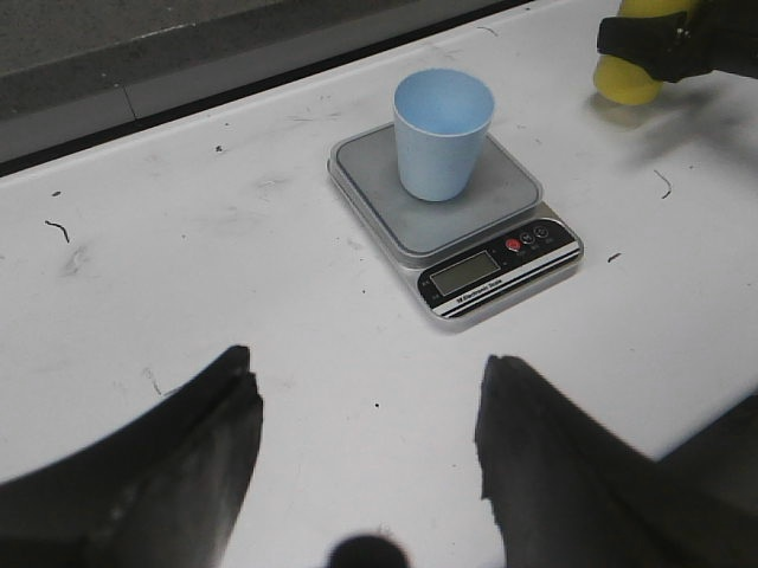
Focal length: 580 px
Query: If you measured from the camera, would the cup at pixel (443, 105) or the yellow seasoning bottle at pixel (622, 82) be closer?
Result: That's the cup.
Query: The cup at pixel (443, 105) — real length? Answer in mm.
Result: Roughly 101 mm.
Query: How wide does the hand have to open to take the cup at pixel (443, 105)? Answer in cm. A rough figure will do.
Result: It measures about 6 cm.
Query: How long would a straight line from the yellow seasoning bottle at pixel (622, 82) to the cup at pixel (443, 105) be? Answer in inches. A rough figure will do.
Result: About 8 in.
